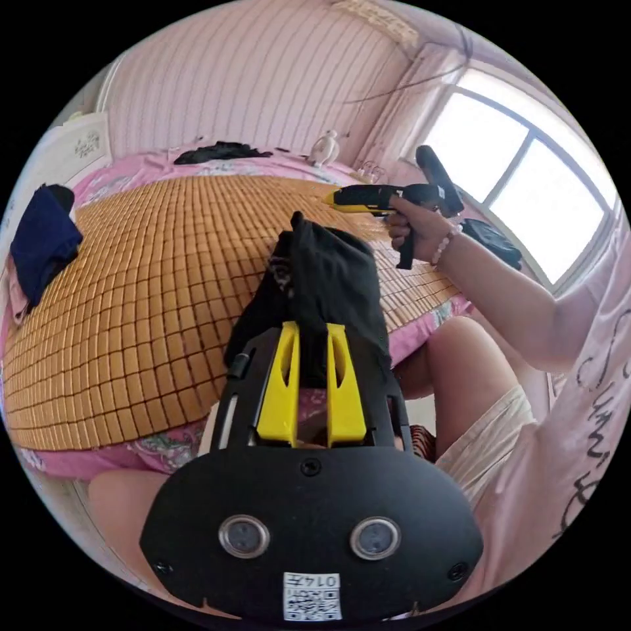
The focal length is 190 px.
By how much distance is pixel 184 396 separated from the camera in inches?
8.42

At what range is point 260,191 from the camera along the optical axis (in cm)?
65.7

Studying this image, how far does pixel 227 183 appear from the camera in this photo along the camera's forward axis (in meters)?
0.640

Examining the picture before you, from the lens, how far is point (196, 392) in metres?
0.224

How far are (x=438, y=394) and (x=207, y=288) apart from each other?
0.589 m

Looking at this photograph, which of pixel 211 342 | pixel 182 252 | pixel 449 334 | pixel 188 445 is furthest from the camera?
pixel 449 334

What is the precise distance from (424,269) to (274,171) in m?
1.026

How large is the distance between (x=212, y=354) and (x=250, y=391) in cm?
23.5

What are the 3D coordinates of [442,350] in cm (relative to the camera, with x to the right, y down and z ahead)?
(35.4, 7.9, 45.2)

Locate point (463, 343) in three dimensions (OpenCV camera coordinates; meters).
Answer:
(0.381, 0.056, 0.395)

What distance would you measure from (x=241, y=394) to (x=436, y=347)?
56.5 centimetres

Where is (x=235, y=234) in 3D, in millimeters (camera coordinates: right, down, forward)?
(-223, -239, 444)

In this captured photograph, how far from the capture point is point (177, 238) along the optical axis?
1.213ft

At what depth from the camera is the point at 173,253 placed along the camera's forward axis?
0.340 m

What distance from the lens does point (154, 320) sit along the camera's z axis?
0.822 ft

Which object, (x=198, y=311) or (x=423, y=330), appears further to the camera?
(x=423, y=330)

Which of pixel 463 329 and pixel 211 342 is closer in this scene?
pixel 211 342

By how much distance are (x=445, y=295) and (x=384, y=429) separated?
80.4 centimetres

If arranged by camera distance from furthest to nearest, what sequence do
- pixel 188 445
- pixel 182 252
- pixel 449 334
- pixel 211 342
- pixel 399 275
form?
pixel 399 275 > pixel 449 334 > pixel 182 252 > pixel 211 342 > pixel 188 445

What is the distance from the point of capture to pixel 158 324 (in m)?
0.251

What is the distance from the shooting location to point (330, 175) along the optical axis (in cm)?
120.1

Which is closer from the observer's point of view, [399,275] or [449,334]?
[449,334]

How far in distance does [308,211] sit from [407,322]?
56.0 centimetres
